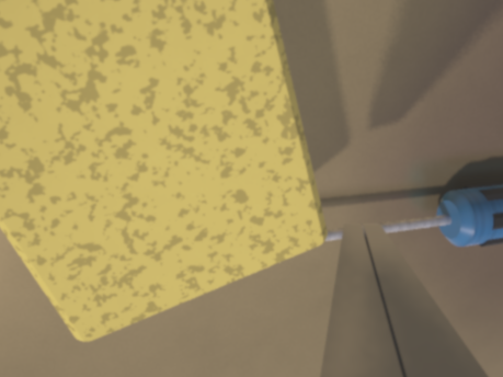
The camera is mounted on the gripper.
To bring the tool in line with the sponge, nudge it left.
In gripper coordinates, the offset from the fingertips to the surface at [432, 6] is two centimetres right, five centimetres up and three centimetres forward.
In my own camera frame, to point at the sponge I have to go up.
